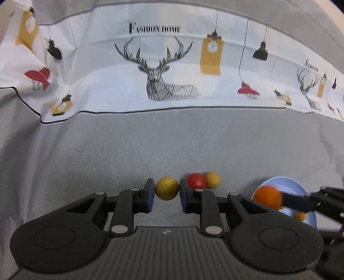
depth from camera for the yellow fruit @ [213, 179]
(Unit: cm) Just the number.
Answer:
23.6
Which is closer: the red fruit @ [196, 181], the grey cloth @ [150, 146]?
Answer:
red fruit
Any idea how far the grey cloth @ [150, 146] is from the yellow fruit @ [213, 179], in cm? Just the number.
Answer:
11.6
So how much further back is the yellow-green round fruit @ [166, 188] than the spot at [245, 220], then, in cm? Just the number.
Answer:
7.8
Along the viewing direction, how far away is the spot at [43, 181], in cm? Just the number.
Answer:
20.7
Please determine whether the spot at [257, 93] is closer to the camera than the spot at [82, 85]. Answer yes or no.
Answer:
no
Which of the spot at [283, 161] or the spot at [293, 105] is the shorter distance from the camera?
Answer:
spot at [283, 161]
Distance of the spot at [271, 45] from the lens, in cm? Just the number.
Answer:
34.4
